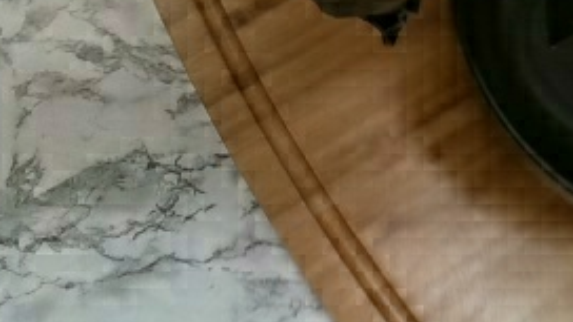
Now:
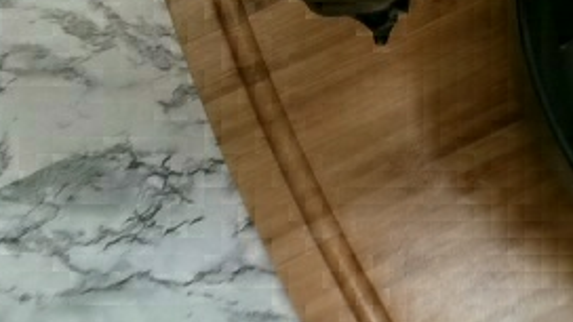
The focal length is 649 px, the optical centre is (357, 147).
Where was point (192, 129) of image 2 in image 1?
[197, 131]
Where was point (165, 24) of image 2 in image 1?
[164, 44]
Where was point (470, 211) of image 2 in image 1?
[438, 176]
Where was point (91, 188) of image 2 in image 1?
[117, 188]
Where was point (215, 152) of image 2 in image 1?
[220, 148]
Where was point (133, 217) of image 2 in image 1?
[156, 210]
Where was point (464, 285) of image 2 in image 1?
[438, 237]
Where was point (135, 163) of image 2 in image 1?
[152, 164]
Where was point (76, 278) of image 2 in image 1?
[112, 265]
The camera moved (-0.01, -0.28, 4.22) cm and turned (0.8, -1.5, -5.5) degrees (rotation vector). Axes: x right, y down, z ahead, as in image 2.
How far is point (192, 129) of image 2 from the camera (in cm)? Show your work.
Same point in image 1: (197, 131)
Lens distortion: small
Corrected for the turn = (197, 131) rotated by (-0.8, 1.5, 5.5) degrees = (217, 126)
Shift in x = 217 - 192 = 25 px
Pixels from centre = 217 - 357 = -140 px
Depth = (focal length × move right - pixels from centre × move ahead) / shift = (649 × (-0.01) - (-140) × 4.22) / 25 = (-6.49 - (-590.8)) / 25 = 584.31 / 25 = 23.4 cm
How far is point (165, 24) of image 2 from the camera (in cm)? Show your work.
Same point in image 1: (164, 44)
Lens distortion: small
Corrected for the turn = (164, 44) rotated by (-0.8, 1.5, 5.5) degrees = (193, 37)
Shift in x = 193 - 165 = 28 px
Pixels from centre = 193 - 357 = -164 px
Depth = (focal length × move right - pixels from centre × move ahead) / shift = (649 × (-0.01) - (-164) × 4.22) / 28 = (-6.49 - (-692.08)) / 28 = 685.59 / 28 = 24.5 cm
